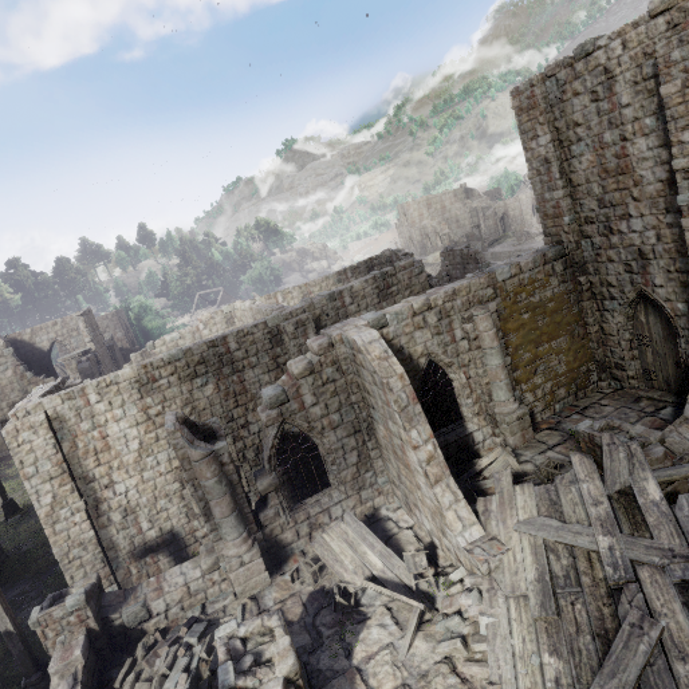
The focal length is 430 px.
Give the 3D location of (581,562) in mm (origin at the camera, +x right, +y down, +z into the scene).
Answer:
(4788, 4411, 9329)

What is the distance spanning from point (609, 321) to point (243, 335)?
13.7m

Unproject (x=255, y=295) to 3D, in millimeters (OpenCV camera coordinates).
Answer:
(-9637, -5301, 45103)

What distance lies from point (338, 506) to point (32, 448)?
1004 cm

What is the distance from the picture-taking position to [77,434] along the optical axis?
14273mm

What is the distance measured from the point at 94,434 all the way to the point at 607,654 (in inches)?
582

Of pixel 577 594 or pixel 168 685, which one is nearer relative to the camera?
pixel 577 594

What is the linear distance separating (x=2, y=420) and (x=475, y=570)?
89.4 ft

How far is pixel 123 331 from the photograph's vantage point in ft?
136

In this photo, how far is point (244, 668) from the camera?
824 centimetres

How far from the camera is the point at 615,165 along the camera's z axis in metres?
13.9

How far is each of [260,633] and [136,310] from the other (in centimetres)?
5434

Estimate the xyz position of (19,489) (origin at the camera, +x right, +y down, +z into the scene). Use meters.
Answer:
(-25.16, 11.17, 32.48)

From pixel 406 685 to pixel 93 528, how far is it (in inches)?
441

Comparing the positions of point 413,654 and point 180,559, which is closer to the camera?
point 413,654

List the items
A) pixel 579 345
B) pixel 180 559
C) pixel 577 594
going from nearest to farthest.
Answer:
1. pixel 577 594
2. pixel 180 559
3. pixel 579 345

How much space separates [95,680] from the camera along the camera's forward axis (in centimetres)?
1109

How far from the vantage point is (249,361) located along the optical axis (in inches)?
645

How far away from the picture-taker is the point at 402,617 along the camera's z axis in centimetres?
1063

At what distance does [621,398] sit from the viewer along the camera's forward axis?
657 inches

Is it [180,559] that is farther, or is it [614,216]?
[180,559]

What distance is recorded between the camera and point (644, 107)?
1253 cm

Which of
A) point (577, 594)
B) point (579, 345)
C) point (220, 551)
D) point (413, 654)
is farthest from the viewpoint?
point (579, 345)
